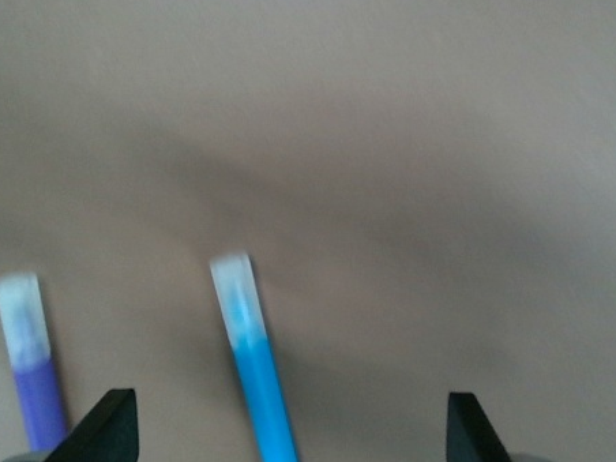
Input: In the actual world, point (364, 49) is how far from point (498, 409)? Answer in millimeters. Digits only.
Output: 164
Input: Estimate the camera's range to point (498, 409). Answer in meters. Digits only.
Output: 0.231
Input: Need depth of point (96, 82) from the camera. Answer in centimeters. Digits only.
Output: 19.0
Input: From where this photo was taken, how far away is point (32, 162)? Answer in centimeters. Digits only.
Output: 20.2
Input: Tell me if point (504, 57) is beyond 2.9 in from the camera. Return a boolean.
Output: True
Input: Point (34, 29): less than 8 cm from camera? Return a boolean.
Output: False
